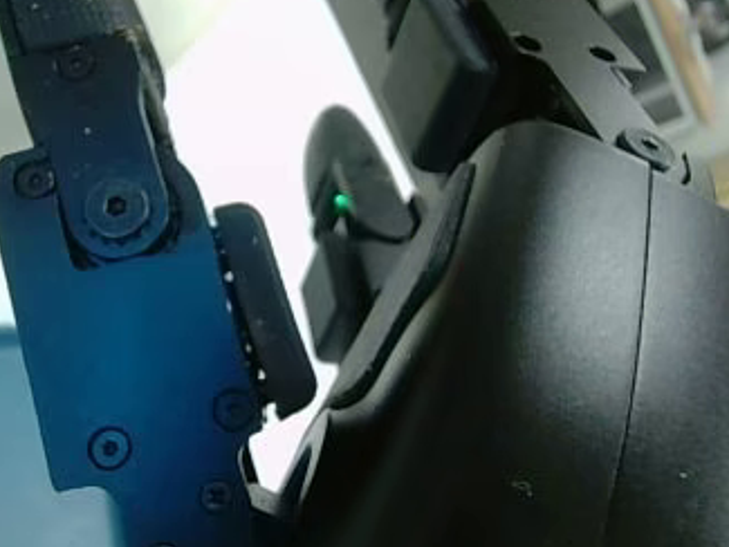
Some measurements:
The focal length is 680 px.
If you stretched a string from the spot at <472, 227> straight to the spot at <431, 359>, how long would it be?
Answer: The distance is about 1.5 cm.
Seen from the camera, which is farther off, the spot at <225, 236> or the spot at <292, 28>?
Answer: The spot at <292, 28> is the farther one.
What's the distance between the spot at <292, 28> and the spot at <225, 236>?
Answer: Around 47.7 cm.
